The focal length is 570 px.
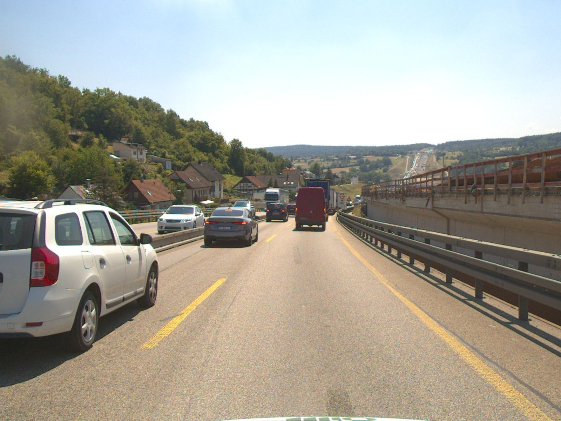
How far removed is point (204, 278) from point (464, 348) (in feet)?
22.1

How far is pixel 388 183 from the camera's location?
185 feet

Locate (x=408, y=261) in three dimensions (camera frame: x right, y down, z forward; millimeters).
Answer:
(3730, 1425, 16361)

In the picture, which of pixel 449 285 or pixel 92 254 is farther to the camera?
pixel 449 285

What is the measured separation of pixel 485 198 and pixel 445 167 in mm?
6863

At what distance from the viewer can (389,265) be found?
49.6 feet

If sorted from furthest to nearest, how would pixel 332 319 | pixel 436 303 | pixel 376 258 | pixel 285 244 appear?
1. pixel 285 244
2. pixel 376 258
3. pixel 436 303
4. pixel 332 319

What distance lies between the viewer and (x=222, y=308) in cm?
869

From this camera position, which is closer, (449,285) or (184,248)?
(449,285)

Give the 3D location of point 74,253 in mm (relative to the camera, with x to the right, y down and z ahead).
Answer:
(-2073, 413, 5774)

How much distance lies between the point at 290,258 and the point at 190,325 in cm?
976

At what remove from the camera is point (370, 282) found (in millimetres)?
11618

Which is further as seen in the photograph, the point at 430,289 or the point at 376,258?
the point at 376,258

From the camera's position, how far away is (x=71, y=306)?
18.1ft

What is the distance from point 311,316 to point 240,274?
502cm

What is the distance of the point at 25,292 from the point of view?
15.4 feet

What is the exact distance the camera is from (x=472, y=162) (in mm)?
27747

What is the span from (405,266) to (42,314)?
37.9 feet

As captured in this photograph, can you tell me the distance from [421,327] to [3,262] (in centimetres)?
502

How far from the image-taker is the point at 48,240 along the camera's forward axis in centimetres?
537

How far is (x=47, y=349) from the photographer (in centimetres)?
522

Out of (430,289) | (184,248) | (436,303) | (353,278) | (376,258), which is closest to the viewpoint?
(436,303)

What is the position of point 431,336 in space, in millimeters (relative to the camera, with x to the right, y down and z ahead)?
(1823, 1455, 6792)
